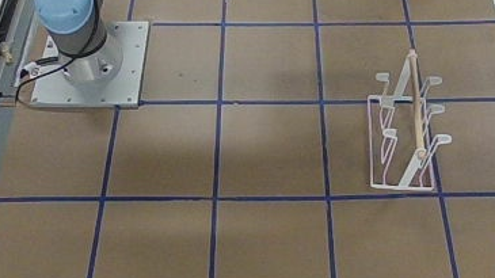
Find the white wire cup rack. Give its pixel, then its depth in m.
(402, 145), 1.118 m
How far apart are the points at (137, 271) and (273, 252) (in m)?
0.271
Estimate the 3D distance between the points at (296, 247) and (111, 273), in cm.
36.8
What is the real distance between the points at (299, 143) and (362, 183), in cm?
16.6
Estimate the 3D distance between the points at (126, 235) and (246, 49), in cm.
53.2
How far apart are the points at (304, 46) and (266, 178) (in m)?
0.371
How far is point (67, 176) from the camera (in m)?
1.087
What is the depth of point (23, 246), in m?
1.013
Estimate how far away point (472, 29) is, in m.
1.280
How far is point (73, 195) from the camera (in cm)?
106.5
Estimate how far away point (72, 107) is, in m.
1.174
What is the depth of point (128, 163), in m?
1.108
